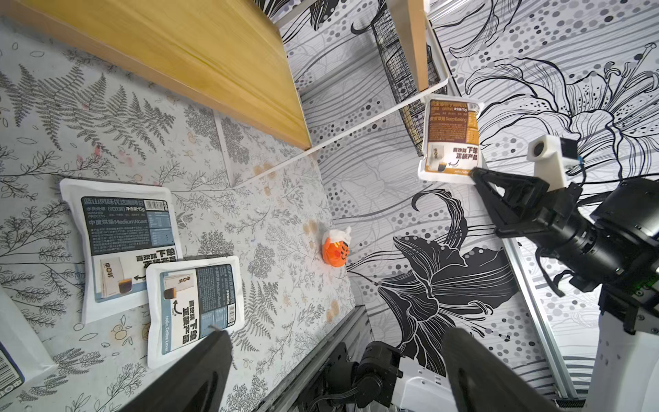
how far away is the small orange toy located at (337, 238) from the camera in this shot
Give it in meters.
0.603 meters

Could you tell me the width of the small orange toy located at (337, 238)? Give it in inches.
2.6 inches

